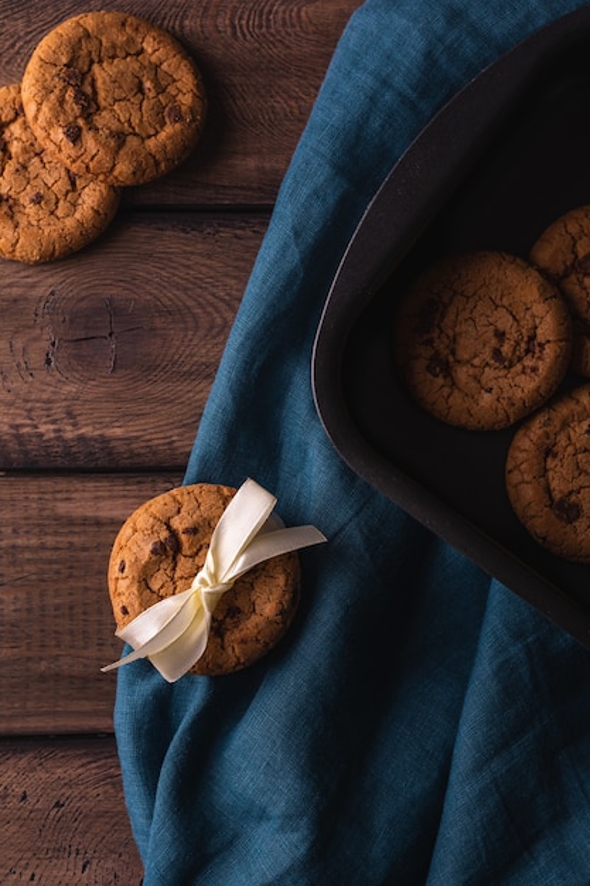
What would you say the width of the cookie tied with ribbon at (x=204, y=579) is?
A. 7.0 centimetres
B. 3.4 centimetres
C. 1.6 centimetres
D. 0.8 centimetres
Answer: A
What would you say the width of the golden brown cookie at (x=177, y=562) is?
A. 3.6 centimetres
B. 7.1 centimetres
Answer: B
How much distance lies between the cookie tied with ribbon at (x=204, y=579) and the golden brown cookie at (x=177, y=562), point to point (cm)?
Answer: 1.9 centimetres
From the image, estimate how long the ribbon tail at (x=159, y=627) really is.
A. 4.4 centimetres
B. 2.0 centimetres
Answer: A
